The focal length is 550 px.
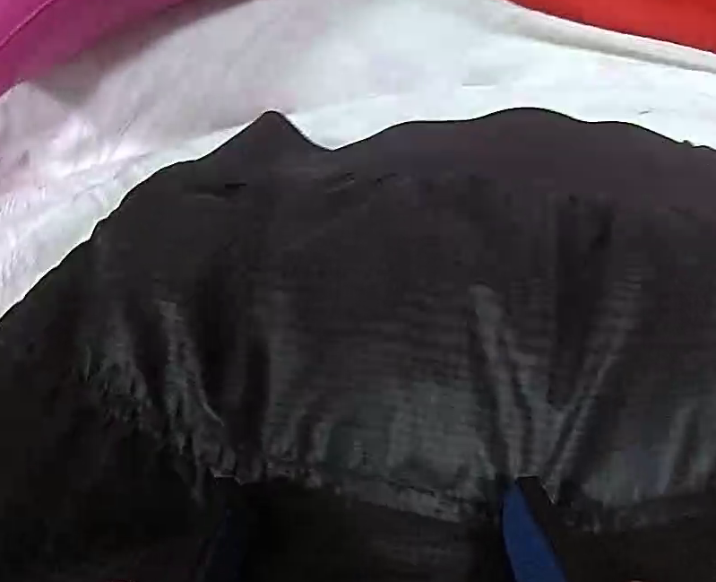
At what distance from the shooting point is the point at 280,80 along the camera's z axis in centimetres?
30.0

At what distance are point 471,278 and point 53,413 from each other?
104mm

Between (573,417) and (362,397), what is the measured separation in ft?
0.145

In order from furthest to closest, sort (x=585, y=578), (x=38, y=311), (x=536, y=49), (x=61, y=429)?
1. (x=536, y=49)
2. (x=38, y=311)
3. (x=61, y=429)
4. (x=585, y=578)

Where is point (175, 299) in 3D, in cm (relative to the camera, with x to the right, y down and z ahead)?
(-4.6, 0.1, 13.4)

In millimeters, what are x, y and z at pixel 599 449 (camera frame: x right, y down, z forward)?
(49, 31, 101)

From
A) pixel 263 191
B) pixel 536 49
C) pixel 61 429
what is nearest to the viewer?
pixel 61 429

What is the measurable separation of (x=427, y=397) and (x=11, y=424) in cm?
9.6

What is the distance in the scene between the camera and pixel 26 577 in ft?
0.280

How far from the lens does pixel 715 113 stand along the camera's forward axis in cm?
31.8

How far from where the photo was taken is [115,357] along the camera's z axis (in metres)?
0.125

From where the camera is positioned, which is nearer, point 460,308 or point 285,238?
point 460,308

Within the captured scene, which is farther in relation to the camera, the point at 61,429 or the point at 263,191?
the point at 263,191

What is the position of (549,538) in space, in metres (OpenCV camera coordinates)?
(0.031, 0.039, 0.078)

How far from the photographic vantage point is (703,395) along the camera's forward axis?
10.1 cm

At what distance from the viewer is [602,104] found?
0.314 metres

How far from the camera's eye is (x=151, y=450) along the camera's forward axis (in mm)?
111

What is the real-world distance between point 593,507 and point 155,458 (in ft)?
0.302

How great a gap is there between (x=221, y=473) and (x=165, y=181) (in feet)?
0.396

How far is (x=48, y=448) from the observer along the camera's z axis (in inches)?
4.15

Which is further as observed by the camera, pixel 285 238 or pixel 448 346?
pixel 285 238

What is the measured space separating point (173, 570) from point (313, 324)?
6.5 cm

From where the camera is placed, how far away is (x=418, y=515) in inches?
4.04
